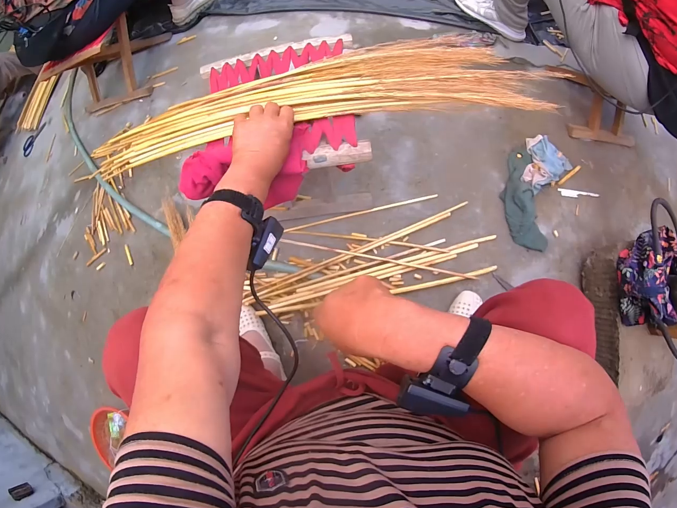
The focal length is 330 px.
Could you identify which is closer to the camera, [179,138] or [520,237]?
[179,138]

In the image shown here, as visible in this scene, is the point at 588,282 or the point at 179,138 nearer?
the point at 179,138

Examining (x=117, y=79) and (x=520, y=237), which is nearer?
(x=520, y=237)

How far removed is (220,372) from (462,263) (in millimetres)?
605

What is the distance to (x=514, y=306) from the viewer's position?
0.32 m

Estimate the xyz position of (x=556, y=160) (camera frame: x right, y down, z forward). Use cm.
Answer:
(54.6, -23.9, 65.7)

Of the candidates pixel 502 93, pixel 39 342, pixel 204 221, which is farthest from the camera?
pixel 39 342

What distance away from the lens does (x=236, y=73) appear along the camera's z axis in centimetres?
50.2

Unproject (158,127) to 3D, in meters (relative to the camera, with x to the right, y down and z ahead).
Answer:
(-0.331, -0.242, 0.509)

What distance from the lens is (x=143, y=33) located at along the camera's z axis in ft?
2.96

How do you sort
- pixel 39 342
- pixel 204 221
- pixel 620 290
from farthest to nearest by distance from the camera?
pixel 39 342 → pixel 620 290 → pixel 204 221

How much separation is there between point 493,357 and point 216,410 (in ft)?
0.73

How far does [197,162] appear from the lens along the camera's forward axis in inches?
16.57

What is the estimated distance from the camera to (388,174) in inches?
29.07

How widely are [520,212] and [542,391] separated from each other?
1.851 ft

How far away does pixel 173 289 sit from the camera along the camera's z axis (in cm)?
25.6

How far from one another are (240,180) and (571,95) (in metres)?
0.98

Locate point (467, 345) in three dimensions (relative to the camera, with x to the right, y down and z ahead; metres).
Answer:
(0.108, 0.075, 0.249)

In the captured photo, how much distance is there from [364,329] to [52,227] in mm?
1244

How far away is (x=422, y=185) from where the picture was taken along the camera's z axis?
733 millimetres

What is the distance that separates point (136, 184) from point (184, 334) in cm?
80.6

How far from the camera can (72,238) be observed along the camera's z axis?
2.729 ft

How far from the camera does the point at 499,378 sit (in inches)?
9.28
